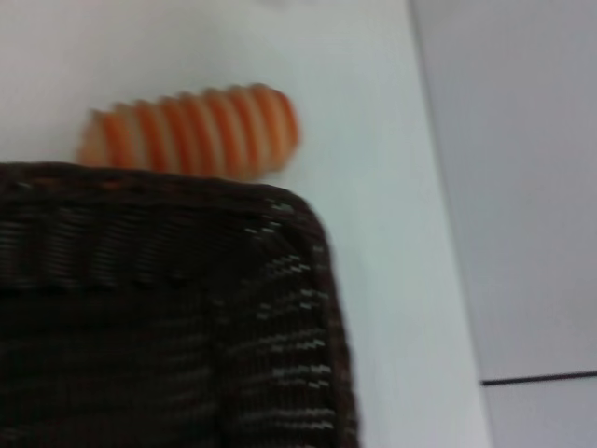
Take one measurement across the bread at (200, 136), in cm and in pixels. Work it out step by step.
Actual span ≈ 14.7 cm
Edges: (78, 149), (298, 127)
Apparent span = sqrt((298 - 78)^2 + (149 - 127)^2) = 221 px
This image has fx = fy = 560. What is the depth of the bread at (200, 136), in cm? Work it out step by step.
Depth = focal length * actual span / apparent span = 560 * 14.7 / 221 = 37.2 cm
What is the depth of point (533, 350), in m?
0.424
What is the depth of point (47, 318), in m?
0.300
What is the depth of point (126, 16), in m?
0.384
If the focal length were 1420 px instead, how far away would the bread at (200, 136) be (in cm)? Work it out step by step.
Depth = focal length * actual span / apparent span = 1420 * 14.7 / 221 = 94.5 cm
